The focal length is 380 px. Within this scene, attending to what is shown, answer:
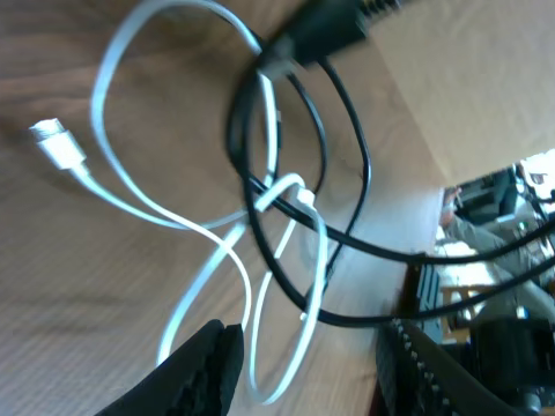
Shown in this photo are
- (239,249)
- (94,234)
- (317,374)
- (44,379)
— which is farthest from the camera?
(317,374)

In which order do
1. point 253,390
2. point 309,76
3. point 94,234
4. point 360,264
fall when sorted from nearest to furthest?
point 94,234 → point 253,390 → point 360,264 → point 309,76

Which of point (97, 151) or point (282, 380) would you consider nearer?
point (97, 151)

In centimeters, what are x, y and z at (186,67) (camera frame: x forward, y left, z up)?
(33.6, 7.8, 12.3)

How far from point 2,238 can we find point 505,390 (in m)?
0.398

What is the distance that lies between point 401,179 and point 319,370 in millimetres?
408

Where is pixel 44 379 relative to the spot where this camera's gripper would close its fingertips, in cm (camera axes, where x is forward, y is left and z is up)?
(10.1, 12.3, -5.1)

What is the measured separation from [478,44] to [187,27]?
0.595m

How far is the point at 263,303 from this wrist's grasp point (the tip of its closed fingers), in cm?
22.9

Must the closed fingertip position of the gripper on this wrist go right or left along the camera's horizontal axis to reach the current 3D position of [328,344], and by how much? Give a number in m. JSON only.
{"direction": "right", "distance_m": 0.043}

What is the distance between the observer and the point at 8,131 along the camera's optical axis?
0.219m

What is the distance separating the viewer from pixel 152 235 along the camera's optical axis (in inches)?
10.36

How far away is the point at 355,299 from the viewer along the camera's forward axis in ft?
1.392

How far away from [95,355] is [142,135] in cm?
14.9

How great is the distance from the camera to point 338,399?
35.1 cm

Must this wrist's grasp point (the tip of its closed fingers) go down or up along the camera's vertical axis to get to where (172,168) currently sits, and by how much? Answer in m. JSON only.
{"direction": "up", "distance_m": 0.064}

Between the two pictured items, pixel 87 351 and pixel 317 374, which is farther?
pixel 317 374

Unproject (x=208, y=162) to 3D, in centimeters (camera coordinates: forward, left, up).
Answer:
(32.2, 5.7, 3.8)

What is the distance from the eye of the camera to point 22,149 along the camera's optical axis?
0.726 feet

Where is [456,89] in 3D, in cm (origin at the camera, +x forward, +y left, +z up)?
(74.6, -37.1, 24.6)

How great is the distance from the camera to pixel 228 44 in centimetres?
39.0

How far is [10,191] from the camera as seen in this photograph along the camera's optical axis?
0.211m

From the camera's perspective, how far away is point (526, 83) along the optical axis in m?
0.687

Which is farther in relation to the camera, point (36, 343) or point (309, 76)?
point (309, 76)

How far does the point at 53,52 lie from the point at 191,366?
0.836 ft

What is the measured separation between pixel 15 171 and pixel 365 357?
357mm

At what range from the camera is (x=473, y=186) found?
332.0 cm
